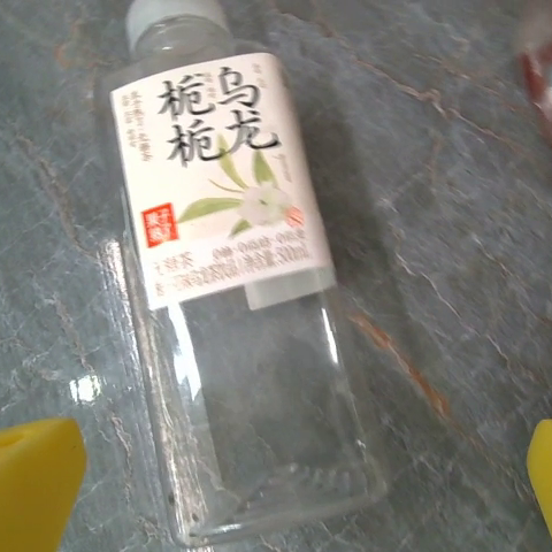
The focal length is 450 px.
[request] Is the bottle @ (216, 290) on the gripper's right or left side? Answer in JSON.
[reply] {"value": "left"}
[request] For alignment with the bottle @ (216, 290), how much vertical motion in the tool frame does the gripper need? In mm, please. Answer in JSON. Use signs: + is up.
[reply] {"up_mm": 9}
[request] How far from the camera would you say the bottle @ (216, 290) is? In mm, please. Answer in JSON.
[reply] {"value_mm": 135}
